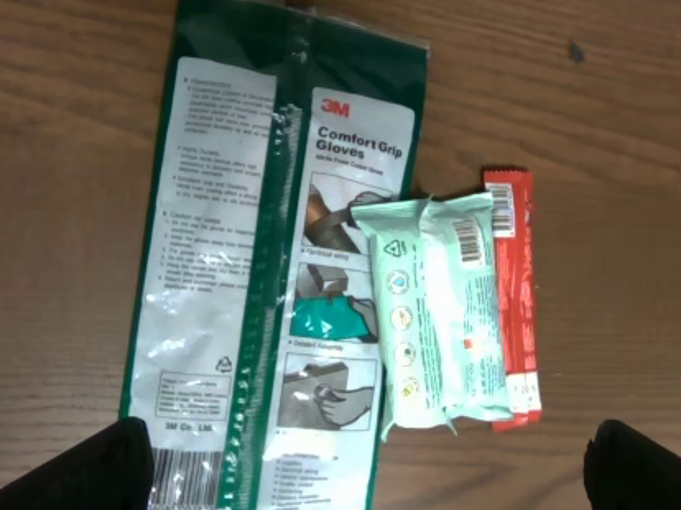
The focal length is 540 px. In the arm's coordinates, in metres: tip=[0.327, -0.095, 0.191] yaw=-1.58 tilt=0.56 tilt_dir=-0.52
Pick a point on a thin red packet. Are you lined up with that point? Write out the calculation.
Thin red packet: pixel (514, 293)
Going straight down, the gripper lands at: (254, 335)
Offset right in the picture ≈ 0.150 m
Offset up in the picture ≈ 0.021 m
Picture right, in the arm's axes = (cos(yaw), sin(yaw)) = (cos(-1.58), sin(-1.58)) = (-0.009, -1.000)
Picture up, in the arm's axes = (-sin(yaw), cos(yaw)) = (1.000, -0.009)
Move = offset right × picture right + offset up × picture up = 0.150 × (-0.009, -1.000) + 0.021 × (1.000, -0.009) = (0.020, -0.150) m
Target = tip + move = (0.327, -0.095) + (0.020, -0.150) = (0.347, -0.245) m
Distance to move = √(0.020² + (-0.150)²) = 0.151 m
Lined up (within 0.02 m)? 0.151 ≥ 0.02, so no
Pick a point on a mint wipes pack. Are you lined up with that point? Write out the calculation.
Mint wipes pack: pixel (444, 308)
Going straight down, the gripper lands at: (254, 335)
Offset right in the picture ≈ 0.100 m
Offset up in the picture ≈ 0.014 m
Picture right, in the arm's axes = (cos(yaw), sin(yaw)) = (cos(-1.58), sin(-1.58)) = (-0.009, -1.000)
Picture up, in the arm's axes = (-sin(yaw), cos(yaw)) = (1.000, -0.009)
Move = offset right × picture right + offset up × picture up = 0.100 × (-0.009, -1.000) + 0.014 × (1.000, -0.009) = (0.013, -0.100) m
Target = tip + move = (0.327, -0.095) + (0.013, -0.100) = (0.340, -0.195) m
Distance to move = √(0.013² + (-0.100)²) = 0.101 m
Lined up (within 0.02 m)? 0.101 ≥ 0.02, so no
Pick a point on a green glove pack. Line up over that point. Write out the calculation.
Green glove pack: pixel (273, 260)
Going straight down, the gripper lands at: (254, 335)
Offset right in the picture ≈ 0.010 m
Offset up in the picture ≈ 0.038 m
Picture right, in the arm's axes = (cos(yaw), sin(yaw)) = (cos(-1.58), sin(-1.58)) = (-0.009, -1.000)
Picture up, in the arm's axes = (-sin(yaw), cos(yaw)) = (1.000, -0.009)
Move = offset right × picture right + offset up × picture up = 0.010 × (-0.009, -1.000) + 0.038 × (1.000, -0.009) = (0.038, -0.010) m
Target = tip + move = (0.327, -0.095) + (0.038, -0.010) = (0.365, -0.105) m
Distance to move = √(0.038² + (-0.010)²) = 0.039 m
Lined up before the move (within 0.02 m)? 0.039 ≥ 0.02, so no
